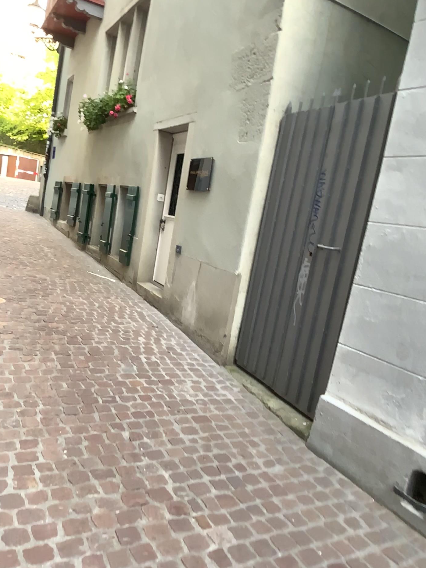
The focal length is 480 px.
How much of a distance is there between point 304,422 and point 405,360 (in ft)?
2.99

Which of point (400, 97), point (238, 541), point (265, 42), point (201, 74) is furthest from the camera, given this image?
point (201, 74)

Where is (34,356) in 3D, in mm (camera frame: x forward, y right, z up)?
(3411, -1254, -508)

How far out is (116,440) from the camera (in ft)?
8.35

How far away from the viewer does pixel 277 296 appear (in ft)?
11.7

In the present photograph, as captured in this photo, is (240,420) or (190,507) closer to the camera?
(190,507)

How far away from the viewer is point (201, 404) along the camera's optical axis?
3.17 m

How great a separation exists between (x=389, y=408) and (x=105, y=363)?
1.99 m

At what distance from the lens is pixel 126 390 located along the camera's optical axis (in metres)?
3.15

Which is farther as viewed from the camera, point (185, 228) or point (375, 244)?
point (185, 228)

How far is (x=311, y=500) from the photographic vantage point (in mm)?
2340

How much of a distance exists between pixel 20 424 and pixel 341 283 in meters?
1.98

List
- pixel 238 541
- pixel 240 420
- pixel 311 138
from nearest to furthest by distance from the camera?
pixel 238 541
pixel 240 420
pixel 311 138

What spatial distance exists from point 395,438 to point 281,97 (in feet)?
8.47

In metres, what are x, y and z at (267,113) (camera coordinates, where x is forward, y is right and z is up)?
(3.70, 0.42, 1.31)

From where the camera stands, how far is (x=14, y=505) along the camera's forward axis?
6.33ft

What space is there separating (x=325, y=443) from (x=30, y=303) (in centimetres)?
306

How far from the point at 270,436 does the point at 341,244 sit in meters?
1.25

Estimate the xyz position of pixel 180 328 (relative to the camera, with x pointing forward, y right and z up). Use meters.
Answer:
(4.78, -0.32, -0.44)

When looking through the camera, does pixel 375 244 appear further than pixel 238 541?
Yes

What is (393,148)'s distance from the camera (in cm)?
256

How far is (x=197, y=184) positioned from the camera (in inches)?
181

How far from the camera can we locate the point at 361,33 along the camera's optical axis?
398 centimetres
